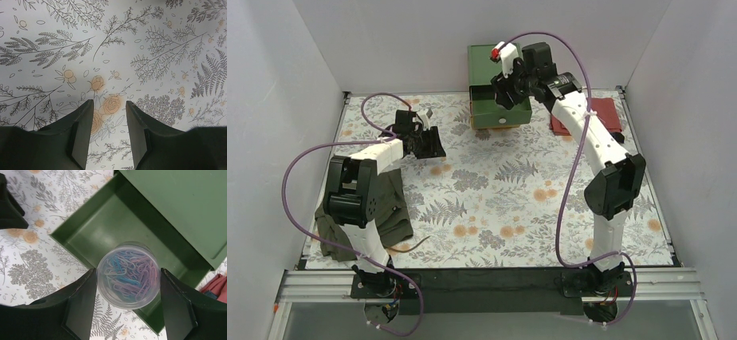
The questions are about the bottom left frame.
[request] Need depth of the open green drawer at column 102, row 224 from the camera.
A. 16.7 inches
B. 10.3 inches
[reply] B.
[request] How far must the arm move sideways so the gripper is aligned with the open green drawer at column 102, row 224?
A. 1.8 inches to the left
B. 1.8 inches to the right
[reply] A.
